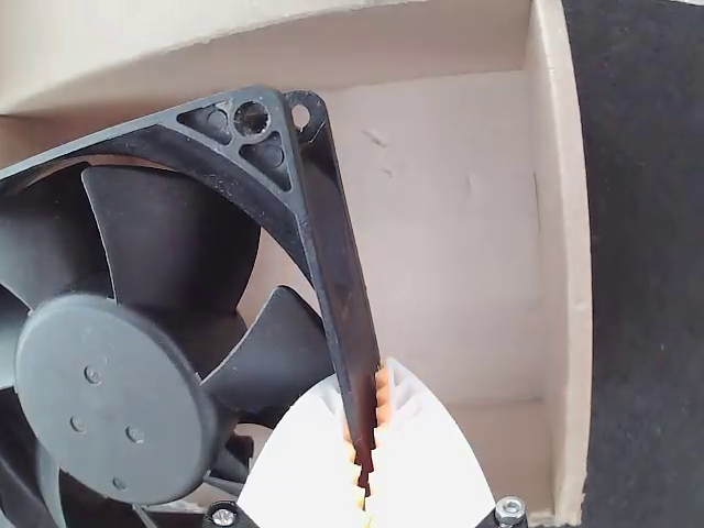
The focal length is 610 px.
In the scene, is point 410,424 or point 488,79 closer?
point 410,424

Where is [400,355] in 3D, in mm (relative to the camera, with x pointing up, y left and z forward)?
(-30, -15, 227)

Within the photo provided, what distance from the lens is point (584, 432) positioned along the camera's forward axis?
5.03 inches

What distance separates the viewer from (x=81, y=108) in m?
0.177

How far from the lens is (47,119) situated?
0.177m

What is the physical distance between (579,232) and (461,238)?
0.307 feet

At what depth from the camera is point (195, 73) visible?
0.542ft

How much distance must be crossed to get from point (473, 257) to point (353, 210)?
0.048 m

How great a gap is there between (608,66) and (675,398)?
13.0 centimetres

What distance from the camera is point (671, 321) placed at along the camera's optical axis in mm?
200

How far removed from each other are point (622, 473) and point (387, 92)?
0.576ft

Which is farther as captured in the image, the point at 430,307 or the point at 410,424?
the point at 430,307

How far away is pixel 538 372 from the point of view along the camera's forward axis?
0.214 metres

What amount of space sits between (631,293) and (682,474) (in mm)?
83

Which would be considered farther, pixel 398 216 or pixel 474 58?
pixel 398 216

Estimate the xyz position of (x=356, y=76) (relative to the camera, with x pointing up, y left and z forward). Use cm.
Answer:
(6.9, 0.1, 20.0)

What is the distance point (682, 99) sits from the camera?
0.619 ft

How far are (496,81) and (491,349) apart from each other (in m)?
0.098

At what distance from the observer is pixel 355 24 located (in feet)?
0.453

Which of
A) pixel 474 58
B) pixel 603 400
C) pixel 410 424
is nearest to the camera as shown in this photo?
pixel 410 424

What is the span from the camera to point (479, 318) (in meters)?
0.218

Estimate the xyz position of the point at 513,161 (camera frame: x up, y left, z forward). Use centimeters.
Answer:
(4.1, -5.4, 20.7)

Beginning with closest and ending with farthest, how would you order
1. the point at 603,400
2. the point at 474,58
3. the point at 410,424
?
the point at 410,424
the point at 474,58
the point at 603,400
